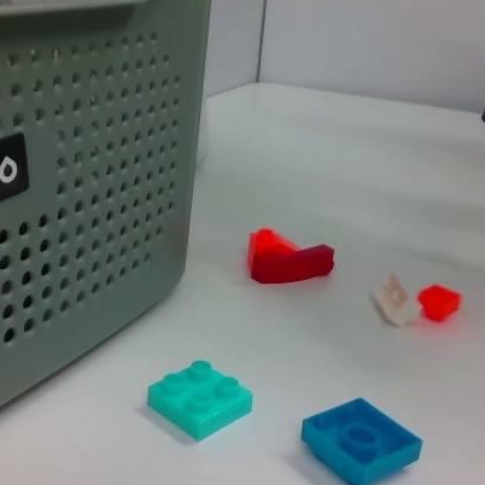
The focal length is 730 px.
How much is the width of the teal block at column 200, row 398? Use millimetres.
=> Around 32 millimetres, I'd say.
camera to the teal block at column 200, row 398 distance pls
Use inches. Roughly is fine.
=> It's about 12 inches away.
